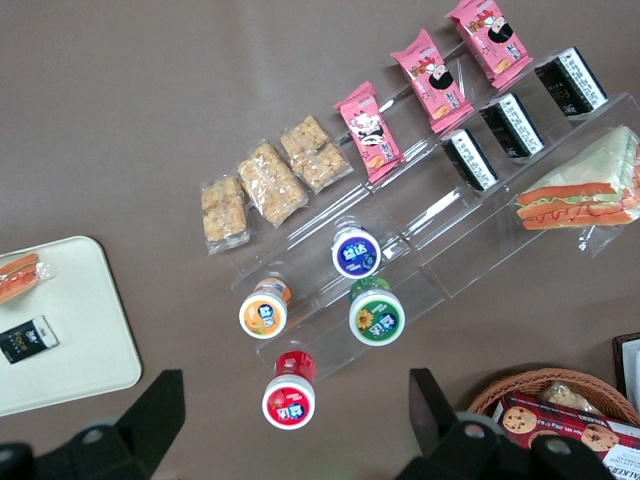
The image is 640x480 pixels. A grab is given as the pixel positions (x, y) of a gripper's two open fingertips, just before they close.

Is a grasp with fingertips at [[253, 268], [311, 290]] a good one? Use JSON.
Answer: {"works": false, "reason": "slips"}

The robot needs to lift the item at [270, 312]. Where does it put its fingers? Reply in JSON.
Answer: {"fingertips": [[240, 293], [294, 321]]}

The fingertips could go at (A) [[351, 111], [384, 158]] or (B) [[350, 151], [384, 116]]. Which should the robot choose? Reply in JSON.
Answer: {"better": "B", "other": "too_narrow"}

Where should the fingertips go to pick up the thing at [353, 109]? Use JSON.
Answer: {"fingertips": [[346, 145], [390, 123]]}

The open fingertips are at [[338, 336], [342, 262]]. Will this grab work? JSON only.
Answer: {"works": false, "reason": "slips"}

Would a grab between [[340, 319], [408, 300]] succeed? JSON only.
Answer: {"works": true}

